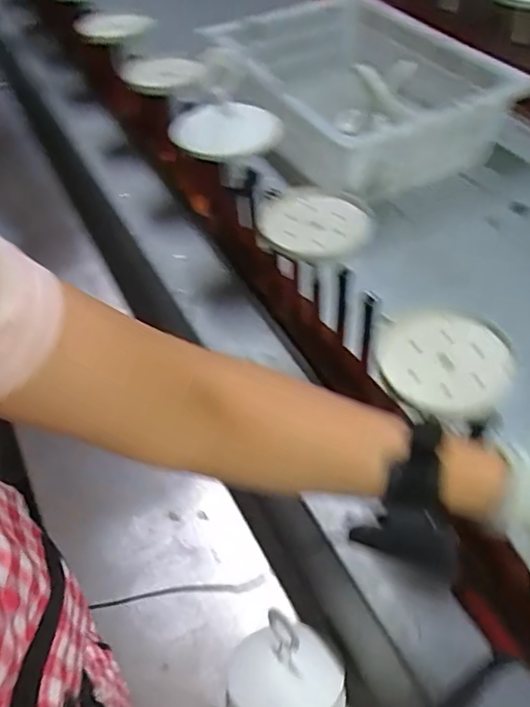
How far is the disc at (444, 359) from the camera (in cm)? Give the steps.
Edges: (374, 360), (515, 360)
Real size ≈ 11.5 cm
Size in the image = 515 − 374 = 141 px
Focal length ≈ 570 px
Distance from the camera = focal length × real size ÷ size in the image = 570 × 11.5 ÷ 141 = 46.5 cm
